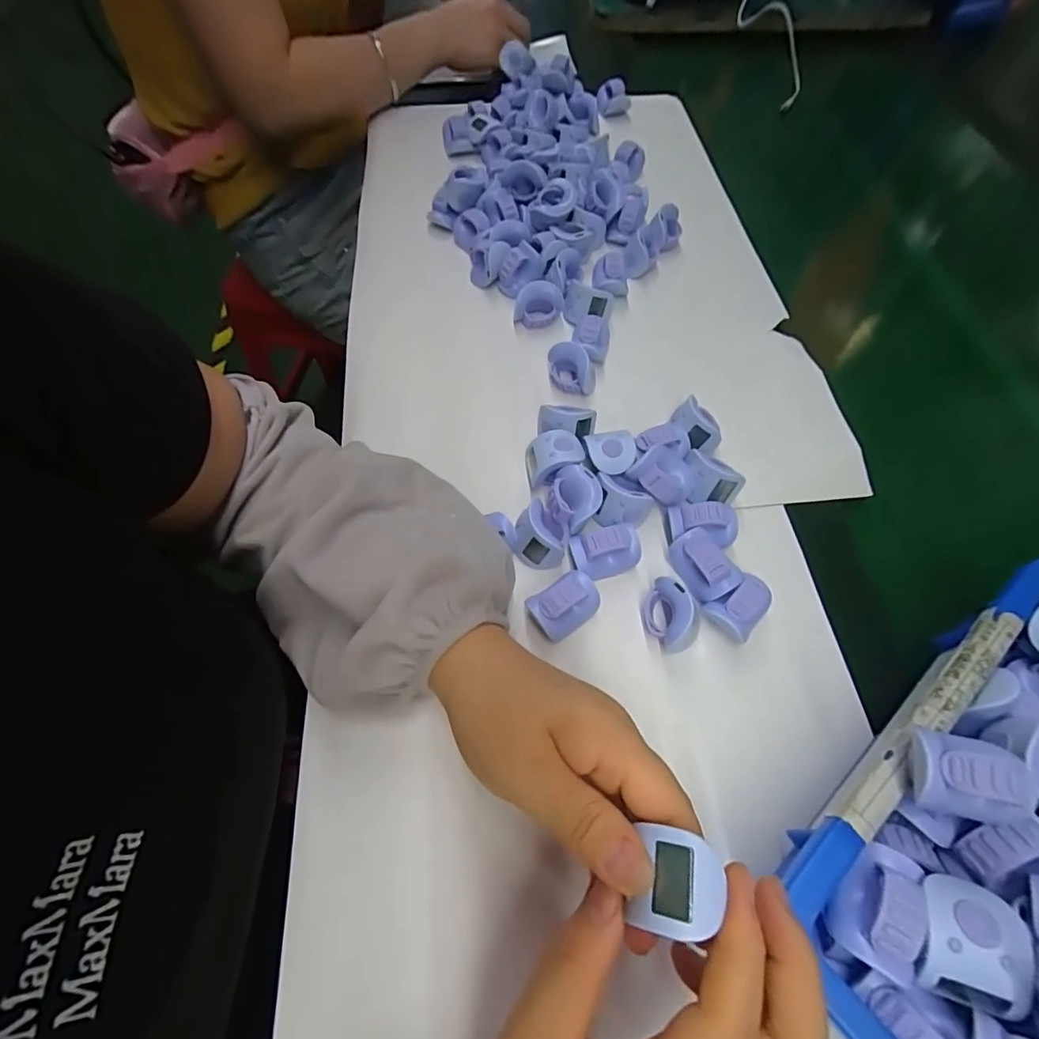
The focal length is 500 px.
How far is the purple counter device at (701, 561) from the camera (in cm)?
29.8
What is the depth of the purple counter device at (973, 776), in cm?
18.9
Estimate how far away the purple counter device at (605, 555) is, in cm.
30.5
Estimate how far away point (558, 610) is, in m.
0.275
